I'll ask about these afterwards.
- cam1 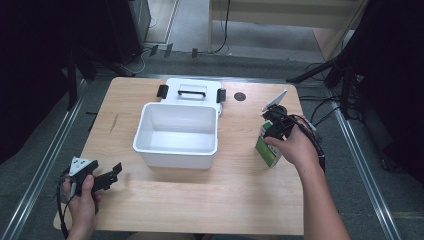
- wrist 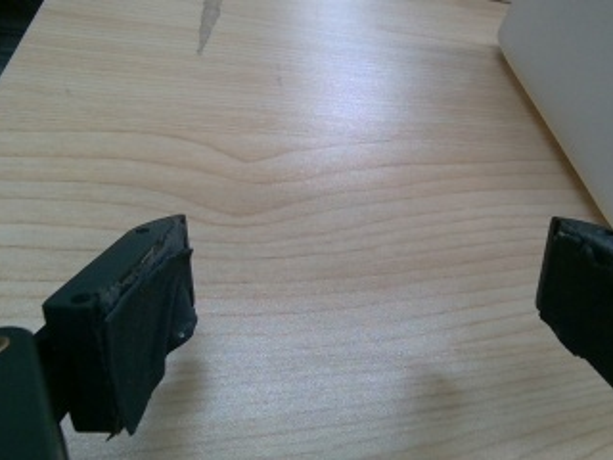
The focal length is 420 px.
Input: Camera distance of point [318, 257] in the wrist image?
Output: 6.3 in
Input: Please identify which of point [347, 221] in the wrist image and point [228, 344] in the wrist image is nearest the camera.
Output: point [228, 344] in the wrist image
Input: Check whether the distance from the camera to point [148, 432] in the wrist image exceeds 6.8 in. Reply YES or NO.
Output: NO
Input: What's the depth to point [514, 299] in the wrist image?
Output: 6.4 in
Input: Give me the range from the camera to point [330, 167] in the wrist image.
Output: 7.6 in
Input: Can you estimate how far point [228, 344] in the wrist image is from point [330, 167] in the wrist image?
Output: 3.7 in
